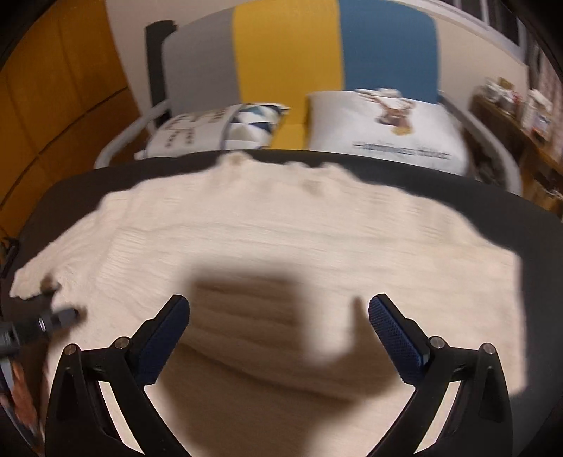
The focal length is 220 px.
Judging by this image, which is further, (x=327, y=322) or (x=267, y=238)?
(x=267, y=238)

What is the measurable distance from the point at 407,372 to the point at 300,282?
0.304ft

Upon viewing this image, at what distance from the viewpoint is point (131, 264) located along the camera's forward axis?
0.165 m

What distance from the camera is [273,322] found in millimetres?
131

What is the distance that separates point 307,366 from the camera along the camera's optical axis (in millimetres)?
113

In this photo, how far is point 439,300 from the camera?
0.394ft

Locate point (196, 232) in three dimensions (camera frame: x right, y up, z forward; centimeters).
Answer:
(-7.1, 0.5, 18.2)

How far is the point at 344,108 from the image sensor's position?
20.58 inches

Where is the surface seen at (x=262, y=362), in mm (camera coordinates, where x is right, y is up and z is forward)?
(-10, -77, 118)

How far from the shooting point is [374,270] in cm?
14.2

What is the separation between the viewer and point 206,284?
151 millimetres

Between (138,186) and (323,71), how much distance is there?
689 mm

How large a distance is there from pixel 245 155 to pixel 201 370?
22.6cm

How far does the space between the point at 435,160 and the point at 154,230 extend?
0.629 metres

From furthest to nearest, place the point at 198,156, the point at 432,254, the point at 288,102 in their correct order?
the point at 288,102 > the point at 198,156 > the point at 432,254

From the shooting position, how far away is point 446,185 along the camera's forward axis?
216 mm

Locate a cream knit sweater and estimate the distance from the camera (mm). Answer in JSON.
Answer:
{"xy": [282, 229], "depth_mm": 175}

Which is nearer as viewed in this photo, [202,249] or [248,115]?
[202,249]
